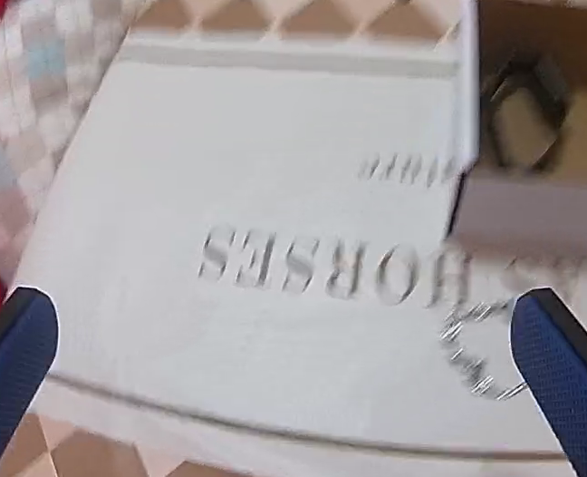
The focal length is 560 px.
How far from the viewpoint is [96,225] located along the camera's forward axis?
315 millimetres

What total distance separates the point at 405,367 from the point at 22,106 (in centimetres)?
29.0

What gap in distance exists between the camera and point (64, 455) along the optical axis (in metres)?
0.26

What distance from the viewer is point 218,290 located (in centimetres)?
28.9

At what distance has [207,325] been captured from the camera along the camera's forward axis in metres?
0.28

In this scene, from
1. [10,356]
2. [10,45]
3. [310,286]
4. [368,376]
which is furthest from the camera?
[10,45]

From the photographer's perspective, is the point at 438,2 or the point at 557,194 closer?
the point at 557,194

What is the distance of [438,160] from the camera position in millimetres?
306

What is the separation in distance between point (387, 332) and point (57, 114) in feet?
0.84

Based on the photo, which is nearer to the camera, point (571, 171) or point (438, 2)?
point (571, 171)

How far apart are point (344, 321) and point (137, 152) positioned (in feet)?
0.54

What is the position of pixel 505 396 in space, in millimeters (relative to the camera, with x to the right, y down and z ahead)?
(100, 79, 247)

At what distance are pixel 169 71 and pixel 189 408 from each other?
22.3 centimetres

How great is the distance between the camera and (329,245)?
0.29m

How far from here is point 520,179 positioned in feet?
0.72

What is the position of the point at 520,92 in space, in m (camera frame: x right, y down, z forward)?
(0.141, -0.085, 0.314)

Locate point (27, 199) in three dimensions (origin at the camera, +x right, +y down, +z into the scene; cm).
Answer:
(-17.5, -2.0, 33.9)

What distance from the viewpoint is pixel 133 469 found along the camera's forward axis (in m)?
0.25

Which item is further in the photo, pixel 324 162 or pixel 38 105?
pixel 38 105

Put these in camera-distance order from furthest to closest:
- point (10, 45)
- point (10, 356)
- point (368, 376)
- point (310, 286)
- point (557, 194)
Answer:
point (10, 45) → point (310, 286) → point (368, 376) → point (557, 194) → point (10, 356)

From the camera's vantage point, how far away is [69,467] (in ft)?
0.84

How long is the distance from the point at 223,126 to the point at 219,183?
0.04m

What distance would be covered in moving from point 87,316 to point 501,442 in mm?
221
